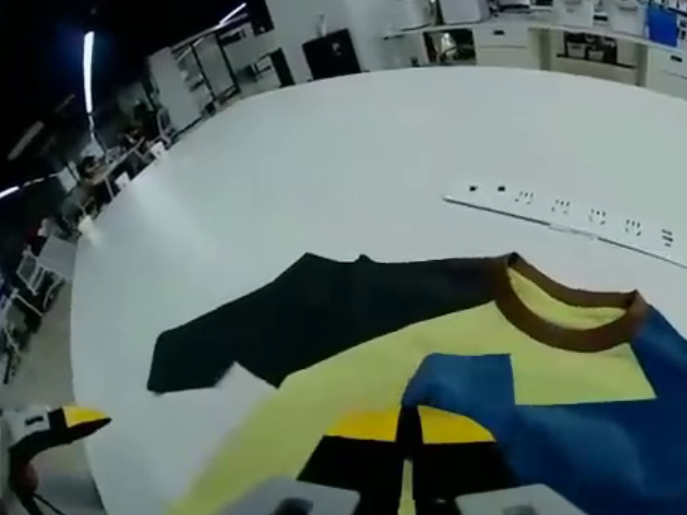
> What's the distance from my viewpoint to pixel (474, 265)?
259 mm
> What distance is the brown collar located at (566, 304) from the camera at?
198 mm
> Figure out the depth difference between pixel (341, 146) and the closer white power strip located at (573, 218)
291 mm
> Along the viewing direction, how far away is pixel (338, 69)?
2263 mm
> Tell me the distance between the white power strip located at (573, 218) and pixel (338, 69).
2517 mm
